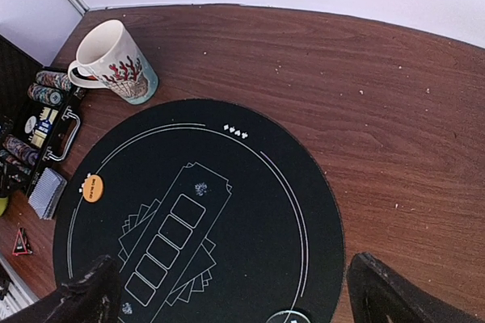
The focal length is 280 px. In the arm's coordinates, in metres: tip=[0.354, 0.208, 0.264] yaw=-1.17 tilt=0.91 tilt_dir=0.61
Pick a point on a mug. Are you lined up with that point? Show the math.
Mug: pixel (108, 56)
Going straight down, the gripper lands at: (287, 261)
Offset right in the image ~ -0.214 m
Offset up in the image ~ 0.268 m
Image right, in the arm's axes = (cos(yaw), sin(yaw)) = (cos(-1.17), sin(-1.17)) = (0.390, -0.921)
Image up, in the arm's axes = (-sin(yaw), cos(yaw)) = (0.921, 0.390)
Move = offset right * image right + offset up * image up = -0.214 * (0.390, -0.921) + 0.268 * (0.921, 0.390) = (0.163, 0.302) m
Goal = tip + move = (0.354, 0.208) + (0.163, 0.302) = (0.517, 0.510) m
Length of the move = sqrt(0.163**2 + 0.302**2) = 0.343 m
Lined up (within 0.02 m)? 0.343 >= 0.02, so no
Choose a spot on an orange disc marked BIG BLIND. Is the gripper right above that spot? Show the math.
Orange disc marked BIG BLIND: pixel (94, 186)
Going straight down, the gripper lands at: (287, 261)
Offset right in the image ~ -0.315 m
Offset up in the image ~ 0.118 m
Image right, in the arm's axes = (cos(yaw), sin(yaw)) = (cos(-1.17), sin(-1.17)) = (0.390, -0.921)
Image up, in the arm's axes = (-sin(yaw), cos(yaw)) = (0.921, 0.390)
Move = offset right * image right + offset up * image up = -0.315 * (0.390, -0.921) + 0.118 * (0.921, 0.390) = (-0.014, 0.336) m
Goal = tip + move = (0.354, 0.208) + (-0.014, 0.336) = (0.340, 0.544) m
Length of the move = sqrt((-0.014)**2 + 0.336**2) = 0.336 m
Lined up (within 0.02 m)? 0.336 >= 0.02, so no
